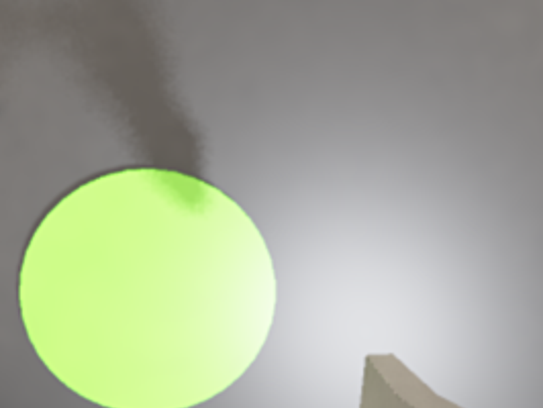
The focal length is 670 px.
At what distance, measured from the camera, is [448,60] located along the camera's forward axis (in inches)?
10.20

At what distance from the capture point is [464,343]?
0.928 feet

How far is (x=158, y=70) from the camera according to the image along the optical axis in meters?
0.241

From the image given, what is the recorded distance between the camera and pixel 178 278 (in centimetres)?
25.1

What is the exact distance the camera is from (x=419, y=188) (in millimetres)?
266

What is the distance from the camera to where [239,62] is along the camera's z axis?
24.5cm

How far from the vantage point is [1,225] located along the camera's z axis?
0.787 ft

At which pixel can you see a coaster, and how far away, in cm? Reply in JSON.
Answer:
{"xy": [147, 290], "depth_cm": 25.0}
